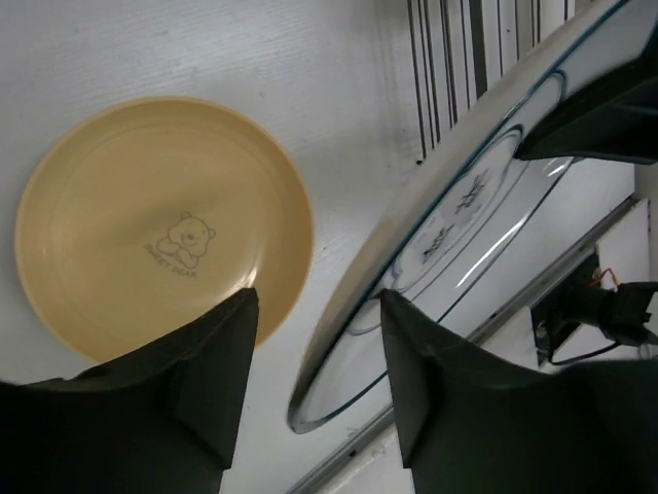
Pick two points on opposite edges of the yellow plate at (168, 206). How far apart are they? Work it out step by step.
True span: about 19.4 cm
Edges: (15, 243), (309, 208)
Span in the image = sqrt((309 - 15)^2 + (243 - 208)^2) = 296 px
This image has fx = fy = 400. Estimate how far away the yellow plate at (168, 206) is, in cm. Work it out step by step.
Distance from the camera = focal length * true span / span in the image = 400 * 19.4 / 296 = 26.2 cm
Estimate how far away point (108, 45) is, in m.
0.26
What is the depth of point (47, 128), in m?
0.25
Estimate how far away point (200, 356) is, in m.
0.09
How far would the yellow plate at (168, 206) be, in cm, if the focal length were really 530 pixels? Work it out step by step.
Distance from the camera = focal length * true span / span in the image = 530 * 19.4 / 296 = 34.7 cm
